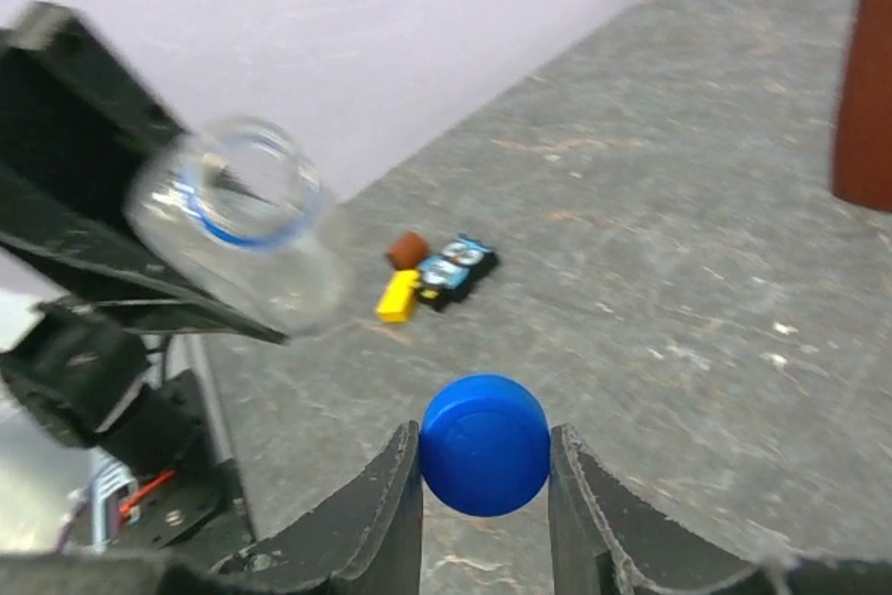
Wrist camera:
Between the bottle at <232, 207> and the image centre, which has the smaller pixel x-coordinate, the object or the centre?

the object

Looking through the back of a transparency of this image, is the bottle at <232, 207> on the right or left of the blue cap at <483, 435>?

right

